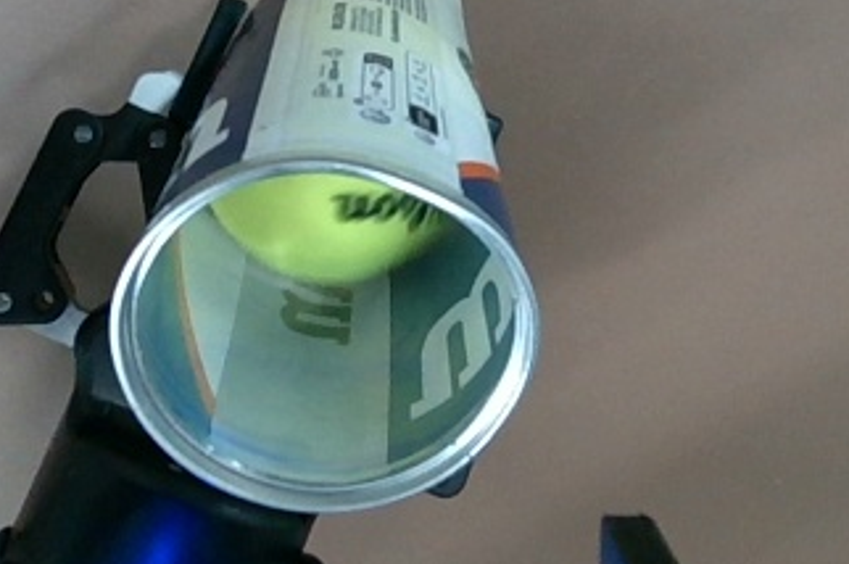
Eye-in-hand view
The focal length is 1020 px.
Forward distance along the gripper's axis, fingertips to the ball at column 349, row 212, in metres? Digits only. 0.079
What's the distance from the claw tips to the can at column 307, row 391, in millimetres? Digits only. 63
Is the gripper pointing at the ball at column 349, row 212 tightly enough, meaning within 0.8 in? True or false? False
